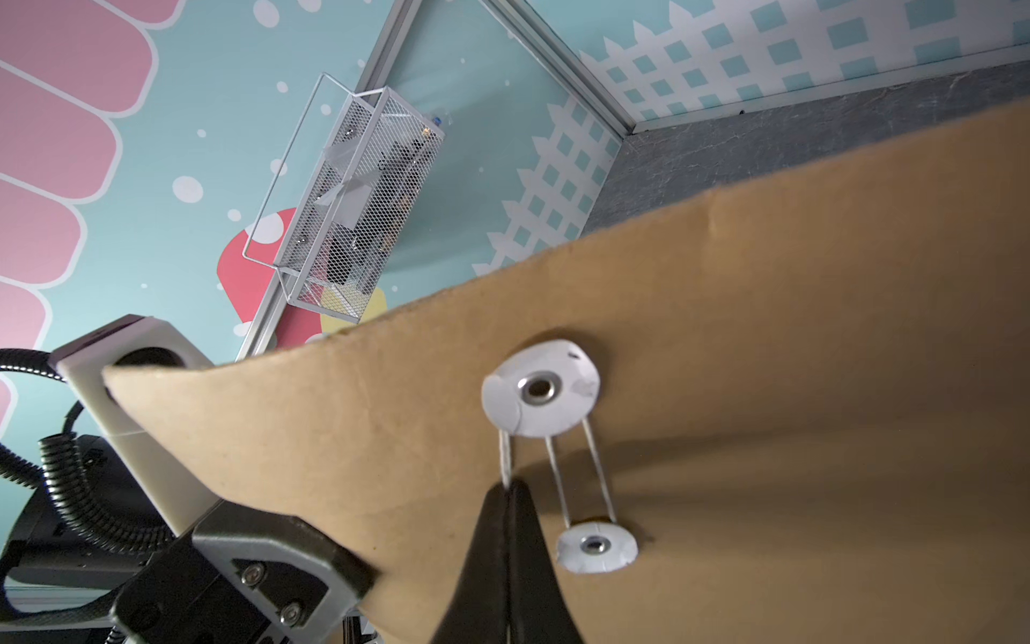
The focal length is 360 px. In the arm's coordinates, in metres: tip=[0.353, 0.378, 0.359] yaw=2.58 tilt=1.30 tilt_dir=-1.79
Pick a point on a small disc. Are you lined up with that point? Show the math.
Small disc: at (596, 546)
Spot straight below the gripper: (547, 524)
Offset right in the picture ≈ 0.008 m
Offset up in the picture ≈ -0.005 m
Picture right, in the arm's axes = (cos(yaw), sin(yaw)) = (cos(2.58), sin(2.58)) = (-0.846, 0.533)
Picture up, in the arm's axes = (-sin(yaw), cos(yaw)) = (-0.533, -0.846)
Move = offset right × picture right + offset up × picture up = 0.008 × (-0.846, 0.533) + (-0.005) × (-0.533, -0.846) = (-0.004, 0.008) m
Target = tip + move = (0.353, 0.378) + (-0.004, 0.008) = (0.349, 0.386) m
Length of the move = √((-0.004)² + 0.008²) = 0.009 m
Lined up (within 0.02 m)? 0.009 < 0.02, so yes
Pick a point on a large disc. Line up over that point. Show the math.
Large disc: at (539, 388)
Spot straight below the gripper: (547, 524)
Offset right in the picture ≈ 0.033 m (measured parallel to the ground, though from here the point appears left of the landing spot)
Offset up in the picture ≈ 0.015 m
Picture right, in the arm's axes = (cos(yaw), sin(yaw)) = (cos(2.58), sin(2.58)) = (-0.846, 0.533)
Picture up, in the arm's axes = (-sin(yaw), cos(yaw)) = (-0.533, -0.846)
Move = offset right × picture right + offset up × picture up = 0.033 × (-0.846, 0.533) + 0.015 × (-0.533, -0.846) = (-0.036, 0.005) m
Target = tip + move = (0.353, 0.378) + (-0.036, 0.005) = (0.317, 0.383) m
Length of the move = √((-0.036)² + 0.005²) = 0.036 m
Lined up before moving (within 0.02 m)? 0.036 ≥ 0.02, so no
